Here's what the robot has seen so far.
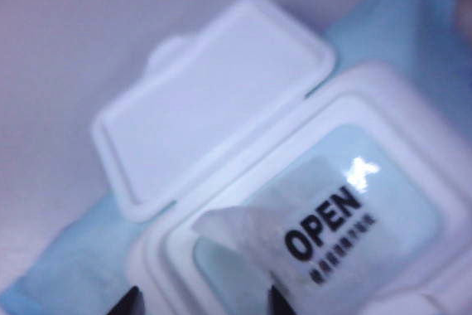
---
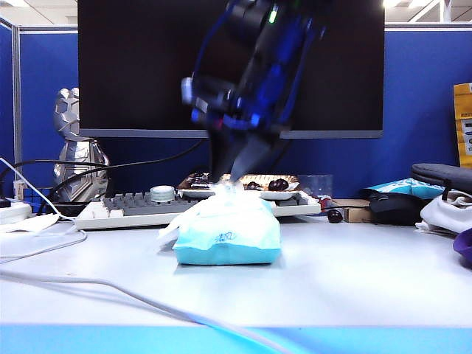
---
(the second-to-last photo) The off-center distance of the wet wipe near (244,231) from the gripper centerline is 1 cm right.
